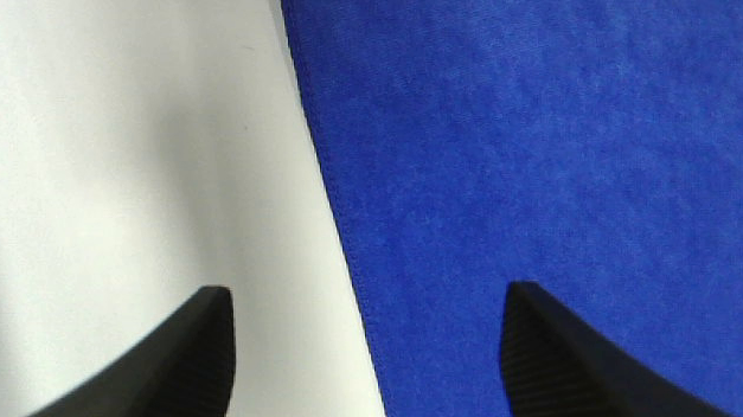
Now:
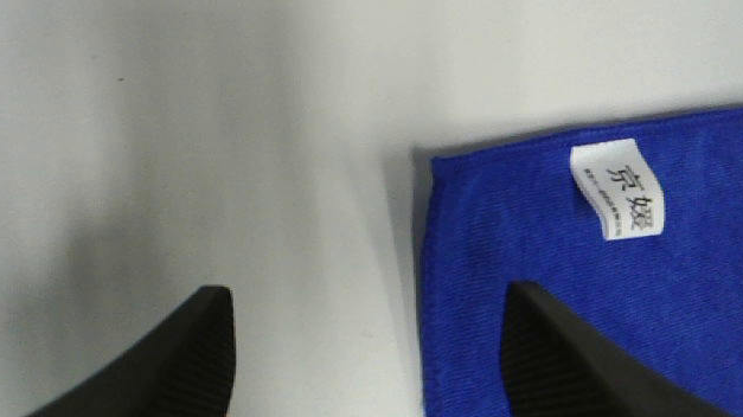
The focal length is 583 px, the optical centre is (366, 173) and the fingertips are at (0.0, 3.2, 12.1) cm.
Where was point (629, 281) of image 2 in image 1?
[469, 4]
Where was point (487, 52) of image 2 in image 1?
out of view
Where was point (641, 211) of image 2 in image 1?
out of view
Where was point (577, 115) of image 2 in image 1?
out of view
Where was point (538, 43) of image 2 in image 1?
out of view
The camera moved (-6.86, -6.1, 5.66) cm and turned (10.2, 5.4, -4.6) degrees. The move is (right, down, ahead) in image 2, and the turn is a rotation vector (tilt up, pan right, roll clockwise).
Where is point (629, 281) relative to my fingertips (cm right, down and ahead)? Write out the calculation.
In image 1: (469, 4)
Lens distortion: small
Without the rotation = (469, 4) rotated by (-10.2, -5.4, 4.6) degrees = (419, 120)
Parallax in x = 419 - 629 = -210 px
Pixels from centre = 419 - 366 = 53 px
Depth = (focal length * move right - pixels from centre * move ahead) / parallax = (583 * (-6.86) - 53 * 5.66) / (-210) = (-3999.38 - 299.98) / (-210) = -4299.36 / (-210) = 20.5 cm
Right of the camera = (x - centre x) * depth / focal length = (629 - 366) * 20.5 / 583 = 9.2 cm
Down from the camera = (y - centre y) * depth / focal length = (281 - 173) * 20.5 / 583 = 3.8 cm
Offset = (right, down, depth) - fingertips = (9.2, 3.8, 20.5) - (0.0, 3.2, 12.1) = (9.2, 0.6, 8.4) cm
If I closed now, would that point be between the fingertips? no
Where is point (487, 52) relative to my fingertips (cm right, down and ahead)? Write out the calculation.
In image 1: out of view, so can't triangulate
Depth by eye: about 18.6 cm
Right of the camera = (x - centre x) * depth / focal length = (487 - 366) * 18.6 / 583 = 3.9 cm
Down from the camera = (y - centre y) * depth / focal length = (52 - 173) * 18.6 / 583 = -3.9 cm
Offset = (right, down, depth) - fingertips = (3.9, -3.9, 18.6) - (0.0, 3.2, 12.1) = (3.9, -7.1, 6.5) cm
If I closed now, would that point be between the fingertips? no
